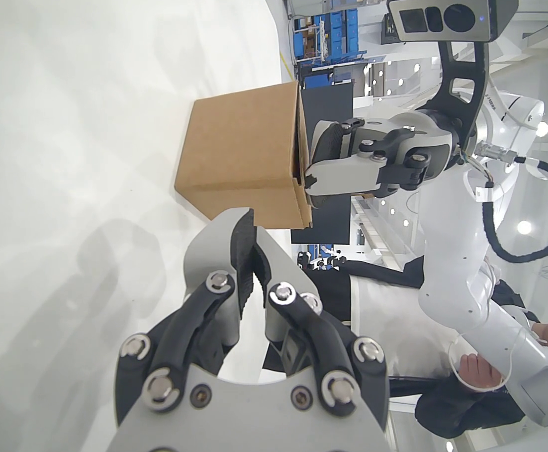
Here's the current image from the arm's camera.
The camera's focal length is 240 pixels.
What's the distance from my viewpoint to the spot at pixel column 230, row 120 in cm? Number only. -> 16.6
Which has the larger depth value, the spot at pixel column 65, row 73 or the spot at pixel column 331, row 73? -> spot at pixel column 331, row 73
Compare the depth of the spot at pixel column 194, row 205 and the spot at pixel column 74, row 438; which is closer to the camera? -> spot at pixel column 74, row 438
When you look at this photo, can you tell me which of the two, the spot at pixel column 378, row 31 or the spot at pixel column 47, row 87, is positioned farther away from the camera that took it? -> spot at pixel column 378, row 31
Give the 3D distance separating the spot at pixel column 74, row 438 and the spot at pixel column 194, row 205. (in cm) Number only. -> 14.3
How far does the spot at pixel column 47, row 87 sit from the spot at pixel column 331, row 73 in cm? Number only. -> 789.5
